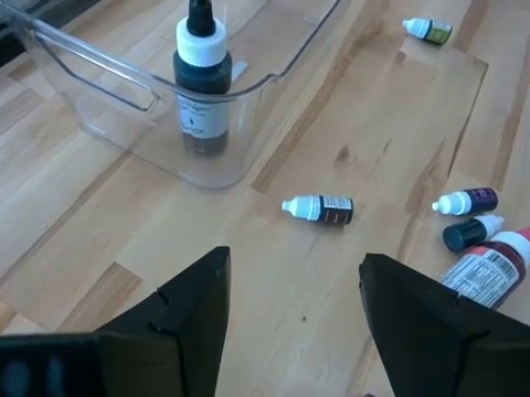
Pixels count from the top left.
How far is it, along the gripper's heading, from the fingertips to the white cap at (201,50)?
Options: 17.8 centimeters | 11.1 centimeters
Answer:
11.1 centimeters
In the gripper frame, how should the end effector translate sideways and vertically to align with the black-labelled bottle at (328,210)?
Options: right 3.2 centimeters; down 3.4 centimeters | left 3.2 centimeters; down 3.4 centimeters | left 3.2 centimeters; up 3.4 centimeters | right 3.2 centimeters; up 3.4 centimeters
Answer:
right 3.2 centimeters; down 3.4 centimeters
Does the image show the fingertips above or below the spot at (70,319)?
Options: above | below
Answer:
above
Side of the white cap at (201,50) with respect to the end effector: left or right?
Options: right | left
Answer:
left
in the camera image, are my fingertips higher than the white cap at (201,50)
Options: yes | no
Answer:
no
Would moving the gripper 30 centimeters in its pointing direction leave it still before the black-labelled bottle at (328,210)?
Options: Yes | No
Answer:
No
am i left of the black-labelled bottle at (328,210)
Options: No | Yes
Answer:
Yes
